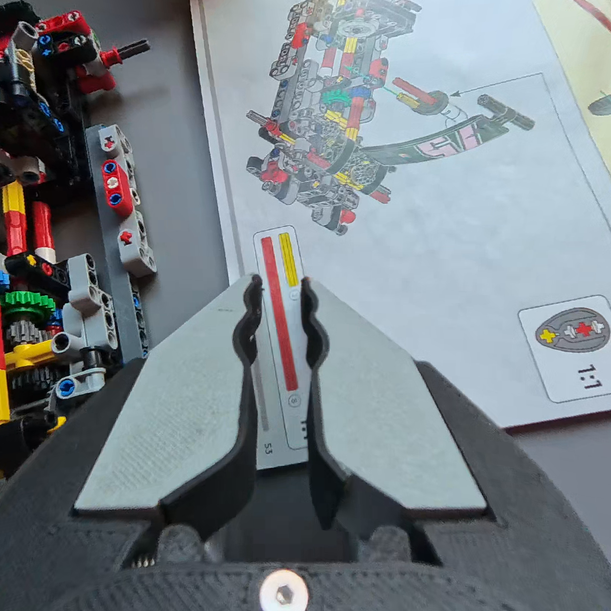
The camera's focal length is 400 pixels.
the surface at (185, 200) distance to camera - 18 cm.
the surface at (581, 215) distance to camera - 16 cm.
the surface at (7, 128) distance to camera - 15 cm.
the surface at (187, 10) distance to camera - 22 cm.
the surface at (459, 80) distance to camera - 18 cm.
